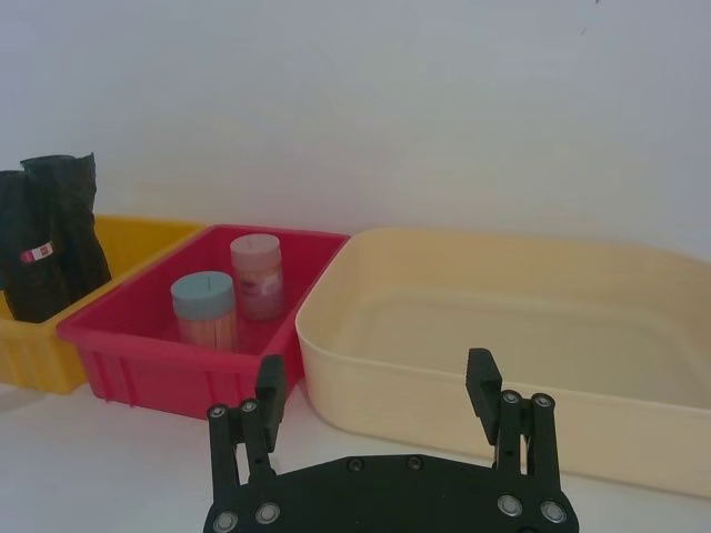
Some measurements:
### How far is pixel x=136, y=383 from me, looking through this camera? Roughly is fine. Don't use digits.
Thirty-three centimetres.

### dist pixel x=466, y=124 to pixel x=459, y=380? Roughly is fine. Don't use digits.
Thirty centimetres.

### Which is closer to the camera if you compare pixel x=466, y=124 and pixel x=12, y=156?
Pixel x=466, y=124.

